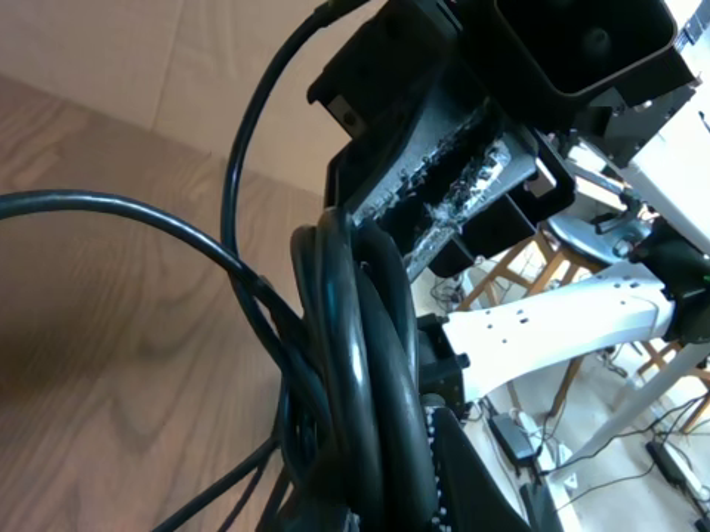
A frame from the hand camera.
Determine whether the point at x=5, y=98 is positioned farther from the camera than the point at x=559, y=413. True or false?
false
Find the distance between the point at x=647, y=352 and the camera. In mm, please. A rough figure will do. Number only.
2743
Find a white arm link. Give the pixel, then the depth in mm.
x=562, y=316, 388 mm
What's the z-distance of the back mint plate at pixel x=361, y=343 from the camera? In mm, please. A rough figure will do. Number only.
can't see any back mint plate
